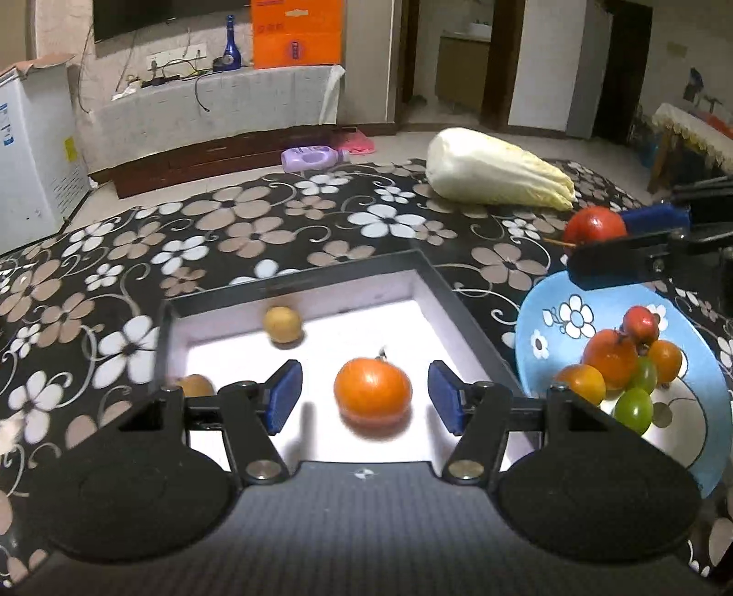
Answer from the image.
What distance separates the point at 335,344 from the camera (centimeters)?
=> 22.0 cm
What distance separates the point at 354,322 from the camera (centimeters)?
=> 23.5 cm
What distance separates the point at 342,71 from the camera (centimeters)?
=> 137.0 cm
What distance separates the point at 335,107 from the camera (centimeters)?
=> 149.8 cm
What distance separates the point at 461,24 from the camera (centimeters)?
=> 265.3 cm
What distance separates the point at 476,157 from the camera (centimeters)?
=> 33.3 cm
